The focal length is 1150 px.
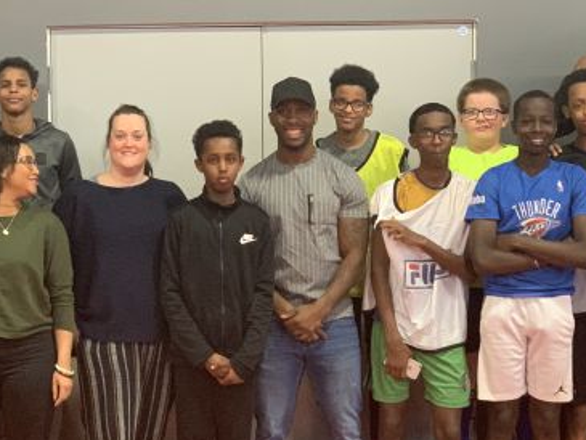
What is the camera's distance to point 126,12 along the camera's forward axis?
5720 mm

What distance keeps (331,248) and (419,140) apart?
57 cm

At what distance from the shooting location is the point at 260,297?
4542 millimetres

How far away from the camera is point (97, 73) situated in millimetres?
5715

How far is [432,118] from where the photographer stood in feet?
15.5

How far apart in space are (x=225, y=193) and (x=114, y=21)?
5.17ft

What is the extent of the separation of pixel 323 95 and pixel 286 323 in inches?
60.7

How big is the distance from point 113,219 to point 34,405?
785 millimetres

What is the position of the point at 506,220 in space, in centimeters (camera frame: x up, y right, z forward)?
(0, 85, 469)

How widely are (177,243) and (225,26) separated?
1.67 m

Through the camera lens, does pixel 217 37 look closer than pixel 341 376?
No

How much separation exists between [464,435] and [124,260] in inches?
71.2

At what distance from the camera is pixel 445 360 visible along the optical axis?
481cm

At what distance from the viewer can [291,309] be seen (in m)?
4.68

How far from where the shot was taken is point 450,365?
4.81 m

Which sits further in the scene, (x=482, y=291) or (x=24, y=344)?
(x=482, y=291)

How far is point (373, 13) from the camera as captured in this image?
19.0 ft

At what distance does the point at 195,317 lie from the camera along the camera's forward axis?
449cm

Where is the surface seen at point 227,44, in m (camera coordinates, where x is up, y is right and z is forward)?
(0.88, -0.33, 5.78)

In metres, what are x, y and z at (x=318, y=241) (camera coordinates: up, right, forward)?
(-0.09, 0.10, 4.70)

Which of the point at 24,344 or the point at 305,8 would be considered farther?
the point at 305,8
